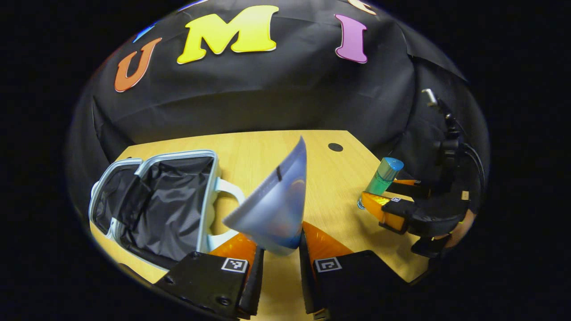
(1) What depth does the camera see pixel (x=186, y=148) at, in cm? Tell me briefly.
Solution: It's about 41.2 cm away.
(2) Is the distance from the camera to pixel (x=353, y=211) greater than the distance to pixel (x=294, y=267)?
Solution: yes
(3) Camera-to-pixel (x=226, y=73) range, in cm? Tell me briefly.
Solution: Roughly 33.9 cm.
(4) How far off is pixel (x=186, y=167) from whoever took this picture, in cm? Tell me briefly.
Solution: About 28.9 cm from the camera.
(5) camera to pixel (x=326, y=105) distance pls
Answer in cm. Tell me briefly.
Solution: Somewhere near 47.8 cm.
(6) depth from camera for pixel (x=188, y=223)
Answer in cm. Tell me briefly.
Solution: 19.4 cm or so.
